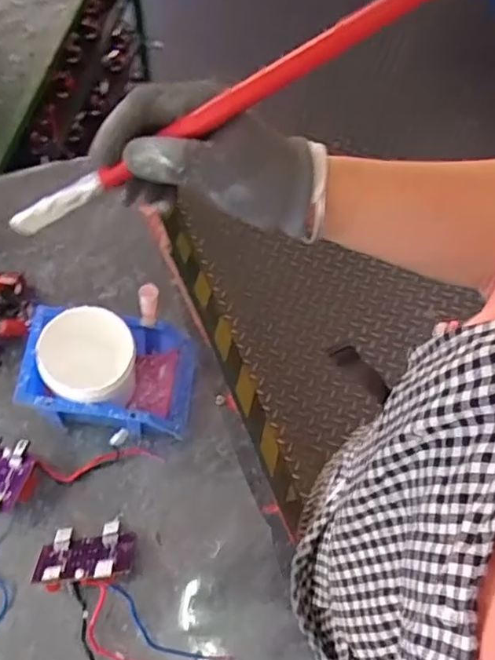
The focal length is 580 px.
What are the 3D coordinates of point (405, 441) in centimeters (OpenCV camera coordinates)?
(8.0, 5.9, 30.4)

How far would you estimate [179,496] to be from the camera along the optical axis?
24.64 inches

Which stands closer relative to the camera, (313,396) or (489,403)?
(489,403)

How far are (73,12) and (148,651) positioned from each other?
1142 millimetres

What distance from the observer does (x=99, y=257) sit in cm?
76.7

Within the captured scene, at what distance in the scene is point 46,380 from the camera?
55.7cm

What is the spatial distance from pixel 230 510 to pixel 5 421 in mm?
279

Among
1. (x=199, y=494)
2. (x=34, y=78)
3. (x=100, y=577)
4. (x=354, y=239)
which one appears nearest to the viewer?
(x=354, y=239)

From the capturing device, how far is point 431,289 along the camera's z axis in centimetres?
41.7

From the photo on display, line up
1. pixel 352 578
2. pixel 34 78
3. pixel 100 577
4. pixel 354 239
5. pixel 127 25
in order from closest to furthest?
1. pixel 352 578
2. pixel 354 239
3. pixel 100 577
4. pixel 34 78
5. pixel 127 25

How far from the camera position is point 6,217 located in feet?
2.627

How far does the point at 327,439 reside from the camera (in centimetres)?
147.4

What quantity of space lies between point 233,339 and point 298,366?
0.190 meters

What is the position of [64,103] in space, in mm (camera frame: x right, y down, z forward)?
(-381, -458, 1213)

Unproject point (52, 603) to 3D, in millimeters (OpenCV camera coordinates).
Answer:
(-200, 280, 553)

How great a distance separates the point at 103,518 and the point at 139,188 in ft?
1.271

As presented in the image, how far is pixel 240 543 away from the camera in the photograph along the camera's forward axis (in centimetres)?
60.7

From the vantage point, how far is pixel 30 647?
1.765ft

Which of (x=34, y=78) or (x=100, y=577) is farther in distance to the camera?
(x=34, y=78)

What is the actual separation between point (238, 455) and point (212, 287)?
104.4 cm

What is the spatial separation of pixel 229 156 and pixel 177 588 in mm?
439

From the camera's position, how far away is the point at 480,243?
0.404 m
